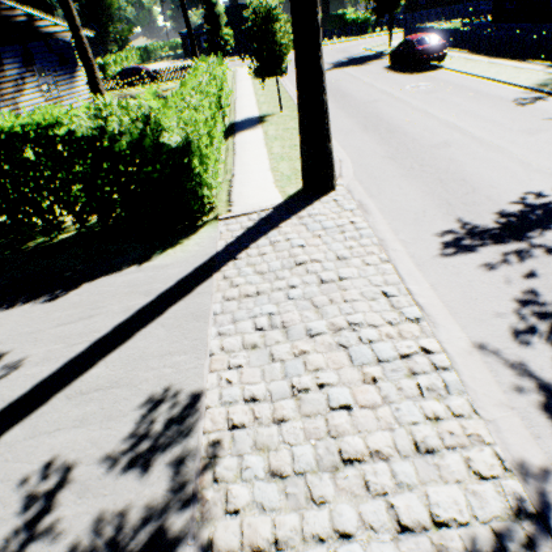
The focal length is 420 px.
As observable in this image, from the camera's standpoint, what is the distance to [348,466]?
13.9ft

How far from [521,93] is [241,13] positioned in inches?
2287

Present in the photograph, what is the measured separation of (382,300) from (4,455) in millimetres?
5627

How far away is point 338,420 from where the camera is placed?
4.74 meters

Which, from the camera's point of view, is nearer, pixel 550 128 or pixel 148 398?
pixel 148 398

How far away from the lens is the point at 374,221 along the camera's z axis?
9.14m

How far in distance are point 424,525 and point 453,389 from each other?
1766 mm

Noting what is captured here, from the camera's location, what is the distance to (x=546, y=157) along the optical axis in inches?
434

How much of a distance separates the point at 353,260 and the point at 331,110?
13.9m

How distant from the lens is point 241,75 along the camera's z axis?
36378 millimetres

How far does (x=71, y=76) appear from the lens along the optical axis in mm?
23426

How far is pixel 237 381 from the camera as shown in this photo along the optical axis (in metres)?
5.56

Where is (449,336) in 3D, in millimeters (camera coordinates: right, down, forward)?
(2378, 857, 5761)

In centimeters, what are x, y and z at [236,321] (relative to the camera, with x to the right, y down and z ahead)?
(-65, 75, 674)

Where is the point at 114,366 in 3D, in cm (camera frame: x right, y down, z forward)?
(-243, 139, 617)

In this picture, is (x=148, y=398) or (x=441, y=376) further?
(x=148, y=398)

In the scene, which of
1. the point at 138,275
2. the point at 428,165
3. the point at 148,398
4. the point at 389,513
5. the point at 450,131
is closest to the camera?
the point at 389,513

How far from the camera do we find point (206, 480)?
4352 millimetres

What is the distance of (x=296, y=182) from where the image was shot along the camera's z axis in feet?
38.5

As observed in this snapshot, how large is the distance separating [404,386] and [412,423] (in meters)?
0.55

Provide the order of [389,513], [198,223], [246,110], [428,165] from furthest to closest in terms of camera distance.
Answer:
[246,110] > [428,165] > [198,223] > [389,513]

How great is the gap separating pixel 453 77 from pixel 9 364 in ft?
77.5

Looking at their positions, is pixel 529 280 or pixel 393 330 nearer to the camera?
pixel 393 330
